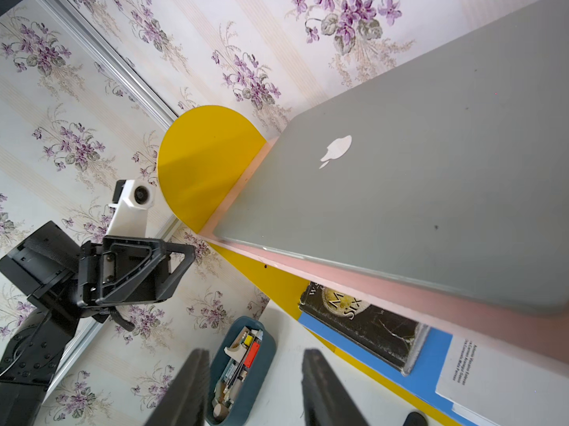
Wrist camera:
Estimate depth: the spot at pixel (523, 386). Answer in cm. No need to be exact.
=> 27
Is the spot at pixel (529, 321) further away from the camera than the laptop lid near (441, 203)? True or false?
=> false
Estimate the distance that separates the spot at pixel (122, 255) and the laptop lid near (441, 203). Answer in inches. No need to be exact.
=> 11
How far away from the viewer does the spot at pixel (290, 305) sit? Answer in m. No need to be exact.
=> 0.53
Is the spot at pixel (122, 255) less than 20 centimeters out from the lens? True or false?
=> false
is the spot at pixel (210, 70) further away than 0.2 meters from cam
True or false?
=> true
